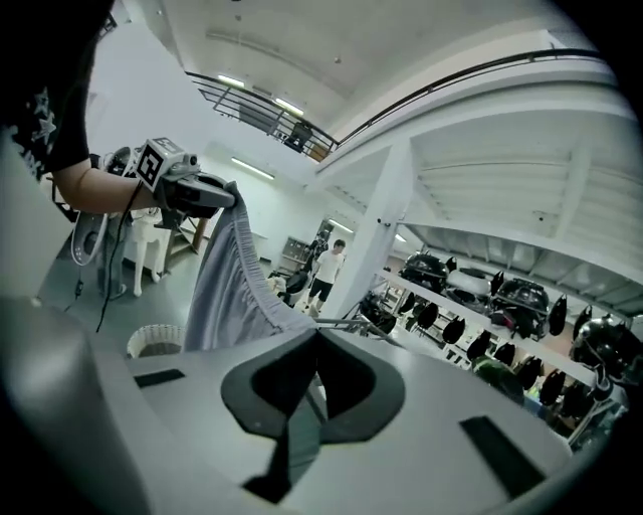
**I need to know which of pixel (434, 191) and pixel (328, 184) is farther from the camera.**
pixel (328, 184)

**Distance of pixel (428, 332) relative to pixel (328, 184)? In feet, please. Number only.**
18.6

**If you measured from the camera, how much farther would pixel (428, 332) be than pixel (330, 167)? In feet, please. Number only.**
5.6

**Compared with pixel (309, 140), is pixel (349, 239) farther from the camera?**
Yes

**How far off is pixel (308, 230) from whoever took this picture? In feet, please. Number only.**
15.1

**From pixel (330, 167), how far is pixel (309, 140)? In feet, please. Number only.**
4.0

